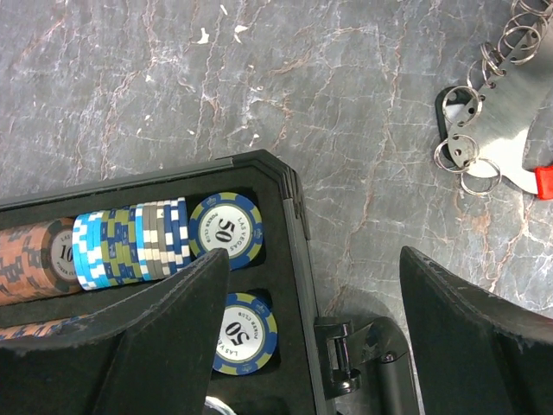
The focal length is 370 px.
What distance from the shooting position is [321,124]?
0.237m

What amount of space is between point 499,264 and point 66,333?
0.738 feet

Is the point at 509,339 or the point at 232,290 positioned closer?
the point at 509,339

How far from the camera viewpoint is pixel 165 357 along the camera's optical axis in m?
0.090

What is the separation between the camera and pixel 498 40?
0.716ft

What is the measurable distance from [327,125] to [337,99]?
1.8 centimetres

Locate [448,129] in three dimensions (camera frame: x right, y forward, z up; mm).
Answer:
(107, 222, 49)

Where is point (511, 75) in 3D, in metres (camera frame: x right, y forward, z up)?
(0.146, 0.216, 0.082)

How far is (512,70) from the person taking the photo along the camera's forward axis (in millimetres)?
216

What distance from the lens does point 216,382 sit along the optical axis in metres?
0.186

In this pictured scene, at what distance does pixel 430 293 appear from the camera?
0.339 feet

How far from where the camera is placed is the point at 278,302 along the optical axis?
0.599 feet

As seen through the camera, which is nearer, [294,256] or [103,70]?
[294,256]

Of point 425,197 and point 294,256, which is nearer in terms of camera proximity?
point 294,256

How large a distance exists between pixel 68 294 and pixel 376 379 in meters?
0.172

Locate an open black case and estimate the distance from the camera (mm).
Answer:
(291, 216), 181 mm

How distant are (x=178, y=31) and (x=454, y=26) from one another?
18.0 centimetres

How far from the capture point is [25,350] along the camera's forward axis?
50 millimetres
